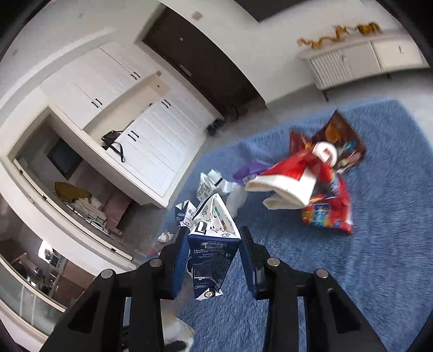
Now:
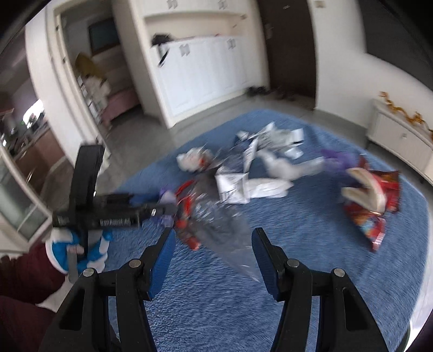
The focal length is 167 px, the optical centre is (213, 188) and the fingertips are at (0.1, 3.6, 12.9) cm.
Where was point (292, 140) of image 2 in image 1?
[214, 182]
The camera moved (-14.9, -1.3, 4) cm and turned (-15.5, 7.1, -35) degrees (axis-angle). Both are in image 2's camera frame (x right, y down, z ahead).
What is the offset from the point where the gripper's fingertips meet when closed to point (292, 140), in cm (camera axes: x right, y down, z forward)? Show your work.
Same point in image 1: (214, 182)
Lens distortion: too large to triangulate
Depth ≈ 24.8 cm
Right of the camera ≈ 13.1 cm
Down from the camera ≈ -8.0 cm
From the fingertips = (right, down, depth) − fingertips = (13.1, -8.0, 24.8) − (0.1, 3.6, 12.9) = (13.0, -11.6, 11.9) cm
Would the fingertips close on that exact spot? no
